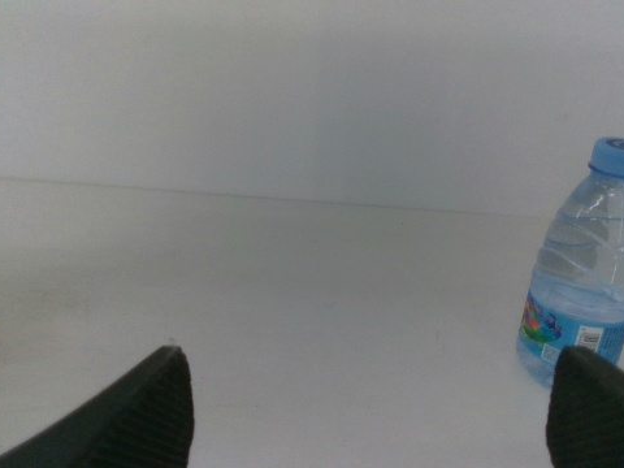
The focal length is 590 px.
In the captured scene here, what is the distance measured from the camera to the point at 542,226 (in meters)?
0.633

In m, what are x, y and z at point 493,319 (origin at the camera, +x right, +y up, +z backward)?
(0.146, -0.068, -0.467)

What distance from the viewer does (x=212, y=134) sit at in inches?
24.51

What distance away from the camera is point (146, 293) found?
478 millimetres

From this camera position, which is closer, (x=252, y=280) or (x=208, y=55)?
(x=252, y=280)

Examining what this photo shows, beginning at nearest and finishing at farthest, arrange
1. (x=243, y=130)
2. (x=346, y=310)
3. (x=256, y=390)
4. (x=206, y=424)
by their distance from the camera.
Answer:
(x=206, y=424) → (x=256, y=390) → (x=346, y=310) → (x=243, y=130)

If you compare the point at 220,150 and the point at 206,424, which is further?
the point at 220,150

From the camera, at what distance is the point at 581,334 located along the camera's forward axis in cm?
35.7

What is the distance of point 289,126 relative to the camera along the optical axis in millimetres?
611

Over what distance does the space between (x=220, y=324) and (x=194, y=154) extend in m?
0.251

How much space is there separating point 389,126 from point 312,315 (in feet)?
0.780

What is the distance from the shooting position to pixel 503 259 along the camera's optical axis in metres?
0.563

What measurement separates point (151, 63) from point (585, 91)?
430mm

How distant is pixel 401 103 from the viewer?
1.937 ft

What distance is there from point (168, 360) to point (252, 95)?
51.9 centimetres

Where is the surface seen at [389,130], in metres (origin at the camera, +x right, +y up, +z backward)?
(0.080, 0.107, -0.605)

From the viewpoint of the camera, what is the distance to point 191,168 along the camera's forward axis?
64.2cm

